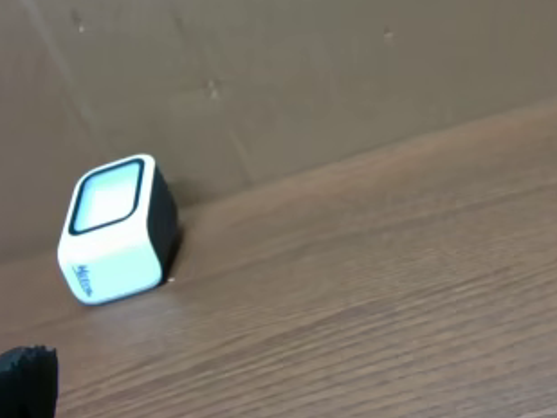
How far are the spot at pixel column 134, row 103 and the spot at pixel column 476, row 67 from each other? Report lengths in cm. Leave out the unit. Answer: 36.0
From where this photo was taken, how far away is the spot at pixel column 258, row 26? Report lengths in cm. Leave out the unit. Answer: 57.6
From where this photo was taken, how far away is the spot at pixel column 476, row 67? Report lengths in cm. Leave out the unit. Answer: 56.9
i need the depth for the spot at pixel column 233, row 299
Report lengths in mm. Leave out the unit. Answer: 479
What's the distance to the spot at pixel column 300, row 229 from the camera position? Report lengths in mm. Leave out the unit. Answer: 536
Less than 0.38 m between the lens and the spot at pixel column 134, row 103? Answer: Nope.
